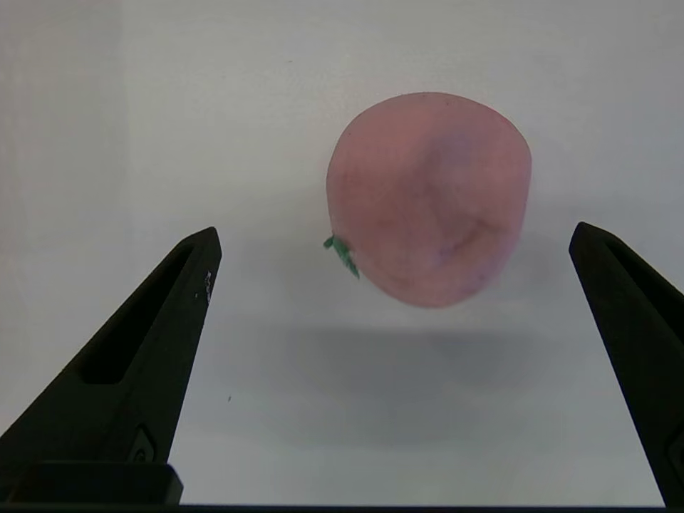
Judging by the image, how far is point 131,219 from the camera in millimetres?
176

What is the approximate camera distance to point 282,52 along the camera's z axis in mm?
166

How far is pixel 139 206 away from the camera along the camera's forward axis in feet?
0.57

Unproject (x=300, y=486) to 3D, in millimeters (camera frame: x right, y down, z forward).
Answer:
(-17, 95, 189)

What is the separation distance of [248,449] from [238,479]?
0.01m

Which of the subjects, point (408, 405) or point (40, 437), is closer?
point (40, 437)

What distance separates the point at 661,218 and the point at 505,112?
7.2cm

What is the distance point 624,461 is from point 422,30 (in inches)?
7.37

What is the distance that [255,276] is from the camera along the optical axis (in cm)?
17.8

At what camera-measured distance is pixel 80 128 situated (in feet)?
0.56

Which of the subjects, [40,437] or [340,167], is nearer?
[40,437]

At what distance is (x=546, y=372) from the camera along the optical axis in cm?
18.0

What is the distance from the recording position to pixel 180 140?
6.74 inches

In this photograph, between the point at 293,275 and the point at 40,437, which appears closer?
the point at 40,437

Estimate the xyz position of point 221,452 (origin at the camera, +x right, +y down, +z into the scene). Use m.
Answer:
(-0.049, 0.080, 0.188)

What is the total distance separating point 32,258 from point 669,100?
24.6cm

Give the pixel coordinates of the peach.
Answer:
(429,199)

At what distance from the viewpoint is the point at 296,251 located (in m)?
0.18
